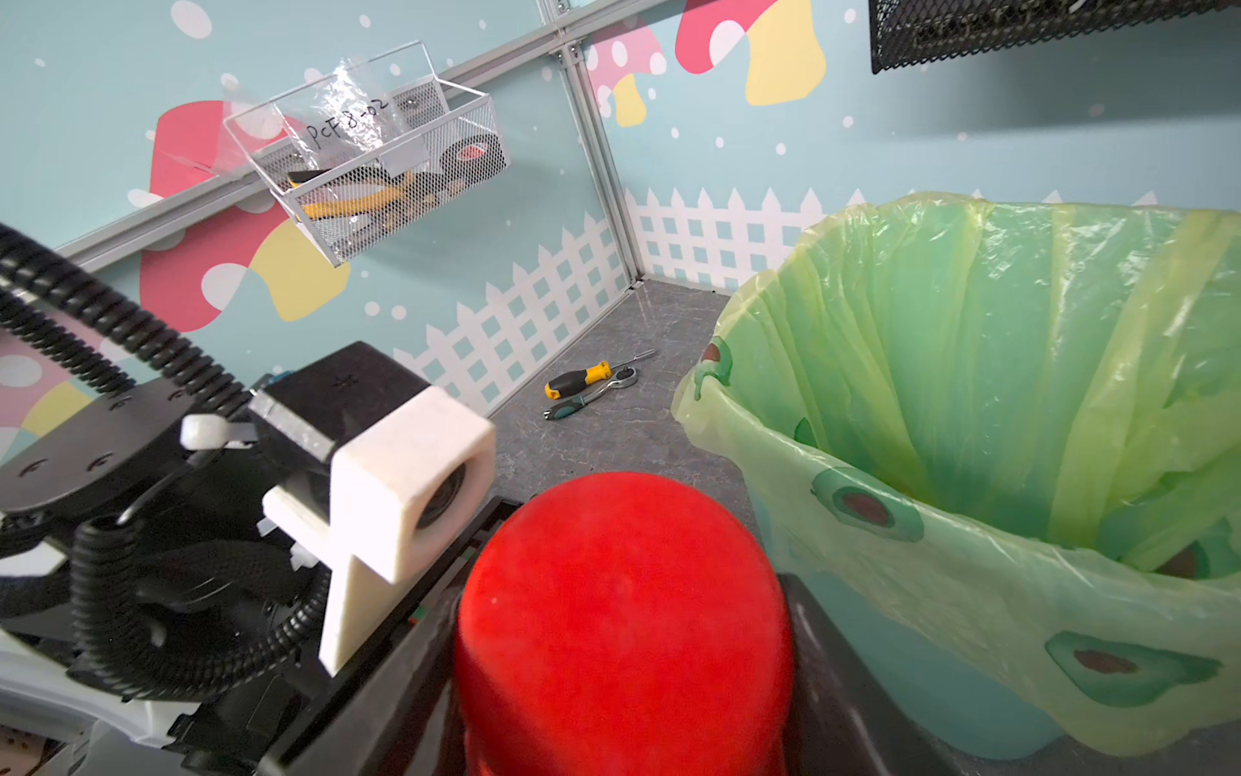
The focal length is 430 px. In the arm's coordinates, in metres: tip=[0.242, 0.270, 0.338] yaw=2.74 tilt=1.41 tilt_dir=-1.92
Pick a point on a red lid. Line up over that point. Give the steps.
Red lid: at (627, 639)
Where the gripper would land: (613, 623)
Offset right in the picture ≈ 0.007 m
Offset up in the picture ≈ -0.009 m
Picture right, in the arm's axes = (cos(yaw), sin(yaw)) = (cos(2.74), sin(2.74)) = (-0.920, 0.391)
Picture up, in the arm's axes = (-sin(yaw), cos(yaw)) = (-0.391, -0.920)
Move = offset right * picture right + offset up * picture up = 0.007 * (-0.920, 0.391) + (-0.009) * (-0.391, -0.920) = (-0.003, 0.011) m
New position = tip + move = (0.242, 0.270) + (-0.003, 0.011) = (0.239, 0.281) m
Distance to move = sqrt((-0.003)^2 + 0.011^2) = 0.011 m
Already lined up (within 0.02 m)? 0.011 < 0.02, so yes
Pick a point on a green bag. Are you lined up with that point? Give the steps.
Green bag: at (967, 392)
Where the gripper would land: (613, 623)
Offset right in the picture ≈ 0.205 m
Offset up in the picture ≈ 0.191 m
Picture right, in the arm's axes = (cos(yaw), sin(yaw)) = (cos(2.74), sin(2.74)) = (-0.920, 0.391)
Picture up, in the arm's axes = (-sin(yaw), cos(yaw)) = (-0.391, -0.920)
Move = offset right * picture right + offset up * picture up = 0.205 * (-0.920, 0.391) + 0.191 * (-0.391, -0.920) = (-0.263, -0.096) m
New position = tip + move = (0.242, 0.270) + (-0.263, -0.096) = (-0.021, 0.174) m
Distance to move = sqrt((-0.263)^2 + (-0.096)^2) = 0.280 m
Lined up (within 0.02 m)? 0.280 >= 0.02, so no
